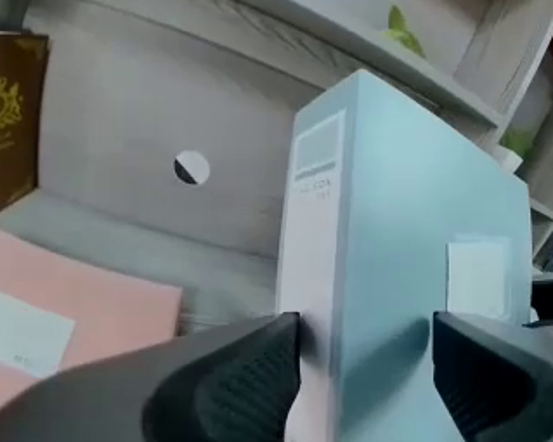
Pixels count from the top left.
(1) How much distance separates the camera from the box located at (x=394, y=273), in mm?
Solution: 84
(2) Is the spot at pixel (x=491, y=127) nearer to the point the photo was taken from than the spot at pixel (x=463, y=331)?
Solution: no
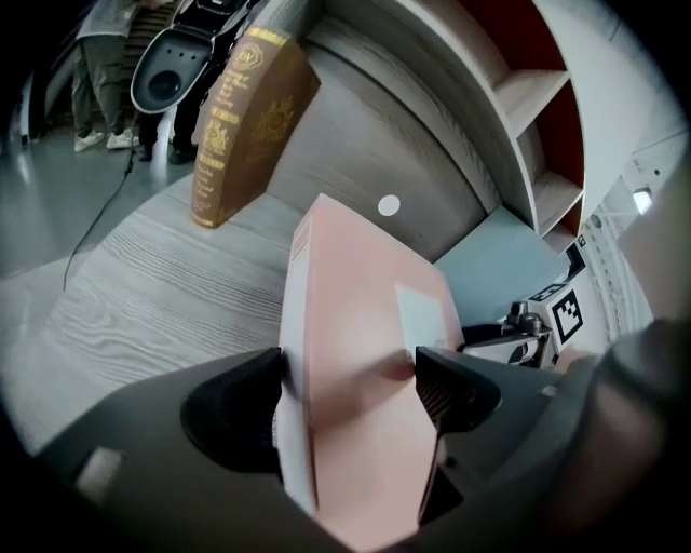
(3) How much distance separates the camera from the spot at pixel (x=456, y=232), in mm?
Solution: 409
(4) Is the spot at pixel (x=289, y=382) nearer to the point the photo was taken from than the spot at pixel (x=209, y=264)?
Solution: yes
